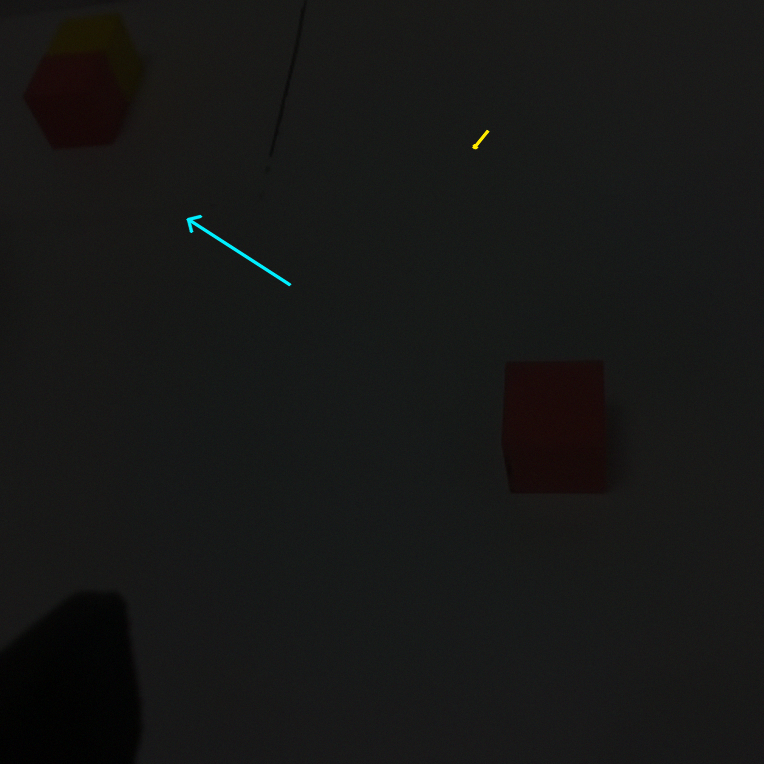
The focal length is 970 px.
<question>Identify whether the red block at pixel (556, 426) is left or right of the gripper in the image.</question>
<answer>right</answer>
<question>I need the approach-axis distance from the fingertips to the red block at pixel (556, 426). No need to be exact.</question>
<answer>about 24 centimeters</answer>
